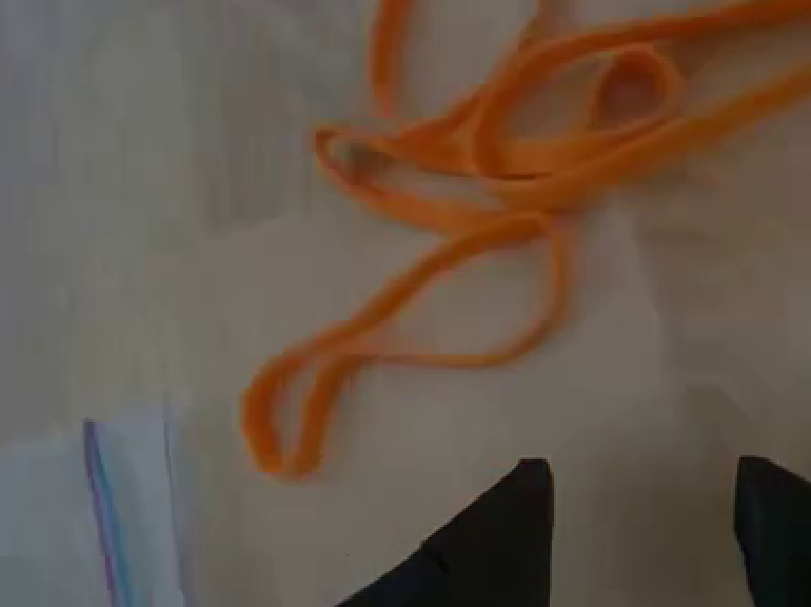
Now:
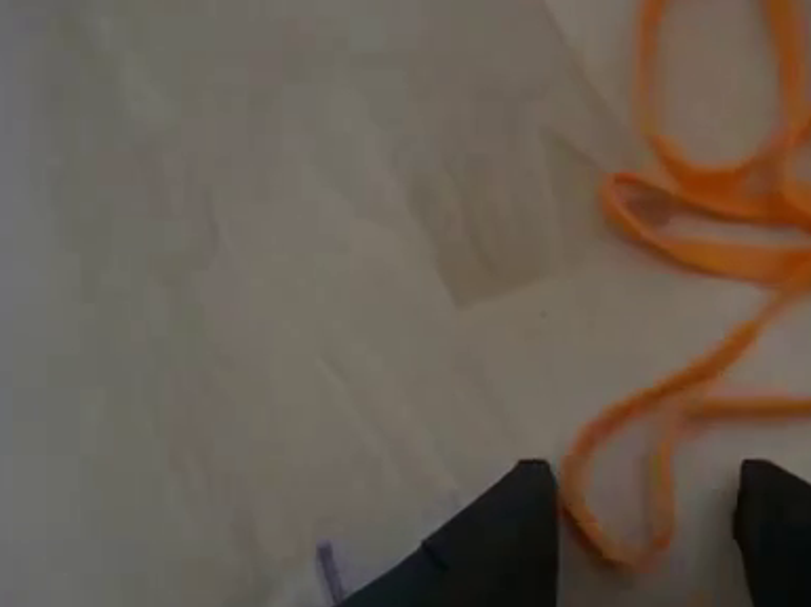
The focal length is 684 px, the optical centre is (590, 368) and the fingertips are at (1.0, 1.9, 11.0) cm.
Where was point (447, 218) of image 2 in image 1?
[223, 152]
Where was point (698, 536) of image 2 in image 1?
[345, 455]
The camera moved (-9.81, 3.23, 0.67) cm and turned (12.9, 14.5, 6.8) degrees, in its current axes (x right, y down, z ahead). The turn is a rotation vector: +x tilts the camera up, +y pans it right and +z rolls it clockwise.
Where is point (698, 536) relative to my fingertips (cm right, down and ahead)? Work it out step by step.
Same point in image 1: (345, 455)
Lens distortion: small
With the camera's turn undone = (345, 455) rotated by (-12.9, -14.5, -6.8) degrees = (125, 692)
Parallax in x = 125 - 698 = -573 px
Pixels from centre = 125 - 590 = -465 px
Depth = (focal length × move right - pixels from centre × move ahead) / parallax = (684 × (-9.81) - (-465) × 0.67) / (-573) = (-6710.04 - (-311.55)) / (-573) = -6398.49 / (-573) = 11.2 cm
Right of the camera = (x - centre x) × depth / focal length = (698 - 590) × 11.2 / 684 = 1.8 cm
Down from the camera = (y - centre y) × depth / focal length = (536 - 368) × 11.2 / 684 = 2.8 cm
Offset = (right, down, depth) - fingertips = (1.8, 2.8, 11.2) - (1.0, 1.9, 11.0) = (0.8, 0.9, 0.2) cm
Is that point where the fingertips would close? yes
